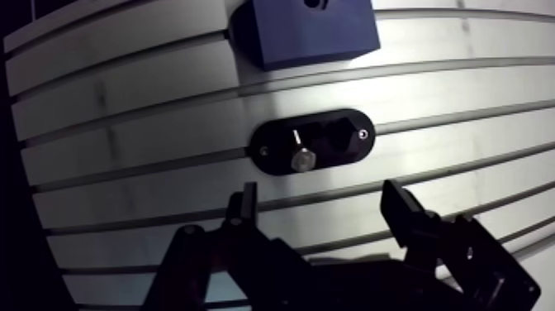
- Pixel x=480, y=203 and pixel x=240, y=212: which one is nearer to the camera?
- Pixel x=240, y=212
- Pixel x=98, y=271 and pixel x=122, y=55: which one is nearer to the camera?
- Pixel x=122, y=55
- Is pixel x=109, y=123 less than 20 cm away from where the picture was taken? (yes/no)
- No
- What is the distance between the camera and pixel x=244, y=181? (Unit: cm)
- 27.0 cm
- Please tell me the depth of pixel x=519, y=96 as seen from the camera. (Unit: cm)
- 25.0 cm
- How far is pixel x=122, y=55 away from pixel x=244, y=181? (Unit: cm)
- 15.6 cm
- Estimate, in the real 3D scene, the distance from pixel x=480, y=203 to pixel x=240, y=212. (Unit: cm)
- 27.0 cm
- Judging from the image, how far is pixel x=98, y=271 from pixel x=109, y=123? (Unit: cm)
- 16.2 cm
